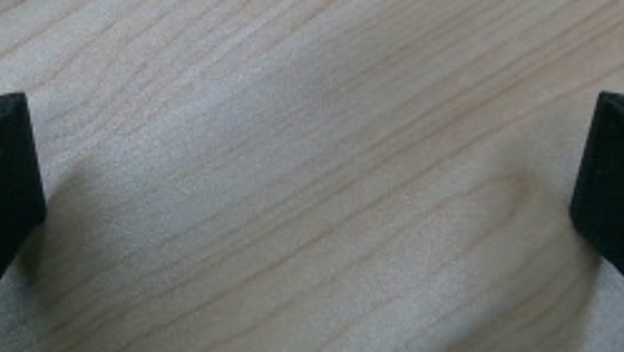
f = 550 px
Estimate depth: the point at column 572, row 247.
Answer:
About 0.103 meters from the camera.
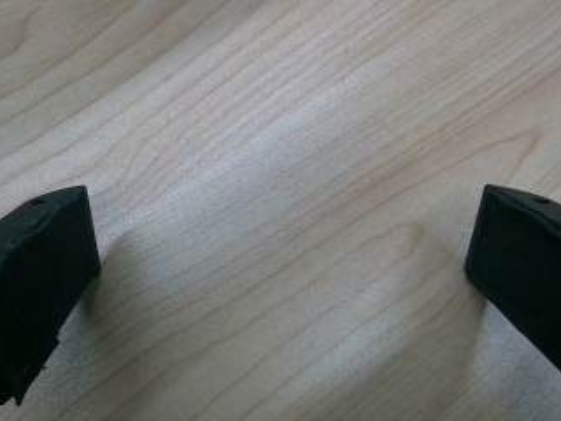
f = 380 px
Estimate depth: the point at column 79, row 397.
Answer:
About 0.086 meters from the camera.
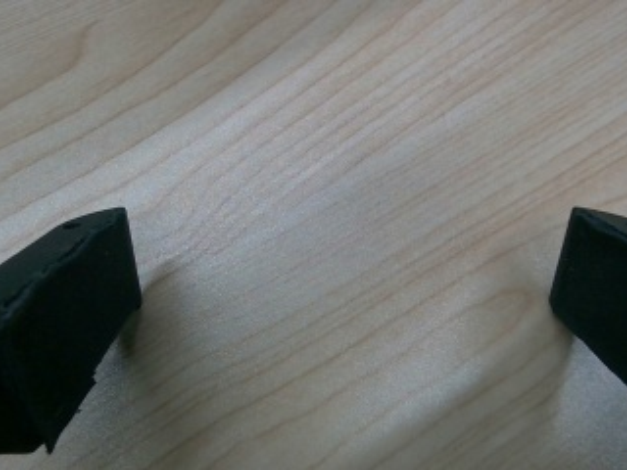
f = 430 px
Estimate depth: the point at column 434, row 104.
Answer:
About 0.120 meters from the camera.
